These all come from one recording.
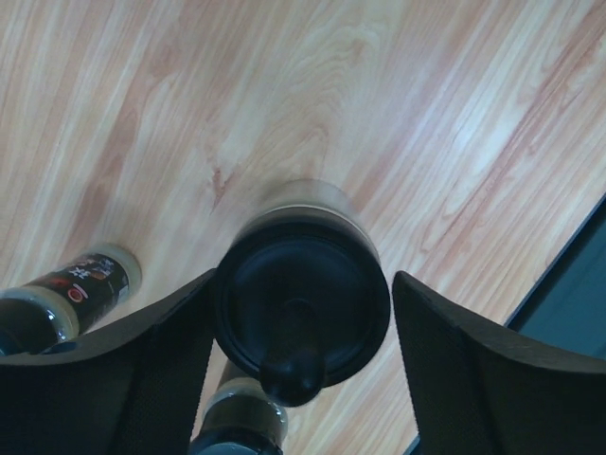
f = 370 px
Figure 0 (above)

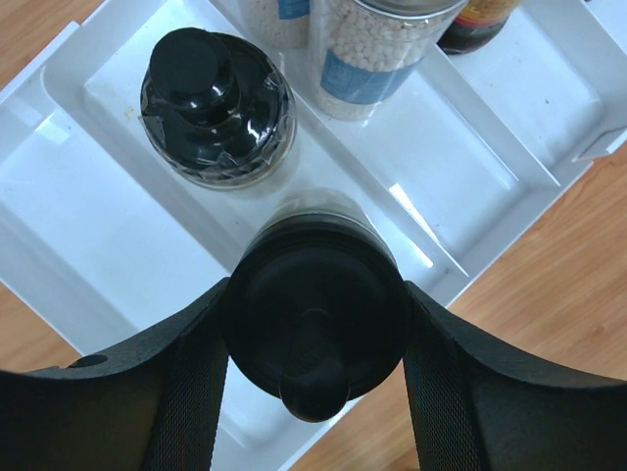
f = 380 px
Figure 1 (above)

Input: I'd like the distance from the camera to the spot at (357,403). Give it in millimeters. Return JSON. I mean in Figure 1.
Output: {"answer_mm": 276}
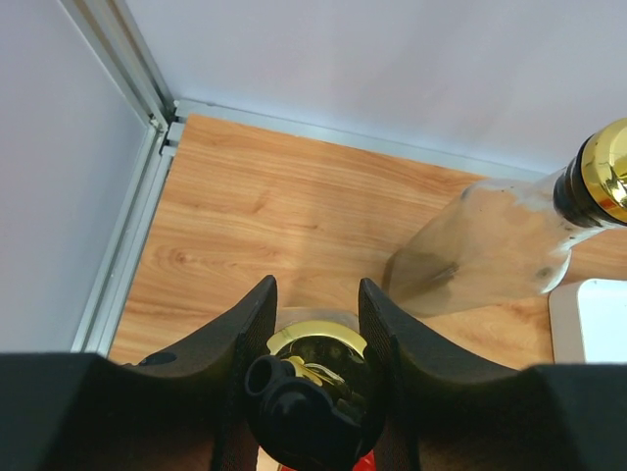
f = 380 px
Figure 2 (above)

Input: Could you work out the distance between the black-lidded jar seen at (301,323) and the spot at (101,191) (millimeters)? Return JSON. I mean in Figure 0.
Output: {"answer_mm": 180}
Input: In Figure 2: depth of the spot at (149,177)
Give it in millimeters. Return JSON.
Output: {"answer_mm": 411}
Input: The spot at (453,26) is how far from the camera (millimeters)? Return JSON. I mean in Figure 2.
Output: {"answer_mm": 266}
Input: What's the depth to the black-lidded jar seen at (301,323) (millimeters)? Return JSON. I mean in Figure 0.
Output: {"answer_mm": 104}
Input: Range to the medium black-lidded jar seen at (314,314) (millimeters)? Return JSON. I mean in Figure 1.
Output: {"answer_mm": 113}
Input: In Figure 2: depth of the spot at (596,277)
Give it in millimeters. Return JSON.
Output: {"answer_mm": 382}
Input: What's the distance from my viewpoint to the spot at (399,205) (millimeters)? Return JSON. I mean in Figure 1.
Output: {"answer_mm": 250}
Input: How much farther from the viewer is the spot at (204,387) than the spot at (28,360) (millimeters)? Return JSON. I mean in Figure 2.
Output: {"answer_mm": 24}
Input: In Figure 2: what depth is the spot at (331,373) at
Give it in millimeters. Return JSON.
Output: {"answer_mm": 95}
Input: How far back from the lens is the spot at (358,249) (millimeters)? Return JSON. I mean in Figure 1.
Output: {"answer_mm": 113}
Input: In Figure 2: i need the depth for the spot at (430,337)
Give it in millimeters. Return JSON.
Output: {"answer_mm": 90}
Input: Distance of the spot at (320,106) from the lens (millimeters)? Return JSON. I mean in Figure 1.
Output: {"answer_mm": 247}
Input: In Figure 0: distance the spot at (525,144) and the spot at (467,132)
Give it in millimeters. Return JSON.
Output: {"answer_mm": 35}
